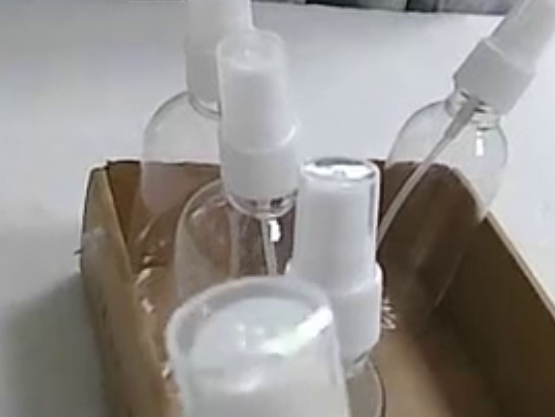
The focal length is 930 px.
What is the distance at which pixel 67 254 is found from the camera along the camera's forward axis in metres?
0.354

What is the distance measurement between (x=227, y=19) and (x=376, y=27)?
285 millimetres

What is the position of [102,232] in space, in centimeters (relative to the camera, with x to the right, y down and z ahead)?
(-5.8, 0.8, 30.9)

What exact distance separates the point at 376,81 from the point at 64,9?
0.538ft

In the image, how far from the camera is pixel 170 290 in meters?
0.341

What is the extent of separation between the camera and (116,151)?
1.327 ft

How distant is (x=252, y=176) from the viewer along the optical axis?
24.3 cm

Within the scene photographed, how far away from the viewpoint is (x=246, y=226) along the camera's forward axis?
10.30 inches

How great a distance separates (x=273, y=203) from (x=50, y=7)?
267mm

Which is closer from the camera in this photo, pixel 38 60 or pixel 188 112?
pixel 188 112

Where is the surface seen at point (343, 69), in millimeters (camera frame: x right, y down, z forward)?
(35, -74, 497)

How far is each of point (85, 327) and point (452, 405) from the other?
0.137m

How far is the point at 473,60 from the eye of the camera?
301mm

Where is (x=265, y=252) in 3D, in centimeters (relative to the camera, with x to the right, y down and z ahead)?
(-0.4, 1.3, 26.7)

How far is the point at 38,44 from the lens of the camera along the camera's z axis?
1.476 feet

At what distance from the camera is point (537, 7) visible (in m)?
0.294

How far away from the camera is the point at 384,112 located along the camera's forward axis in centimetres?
47.6

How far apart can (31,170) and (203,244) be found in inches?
5.48

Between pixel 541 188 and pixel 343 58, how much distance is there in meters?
0.126
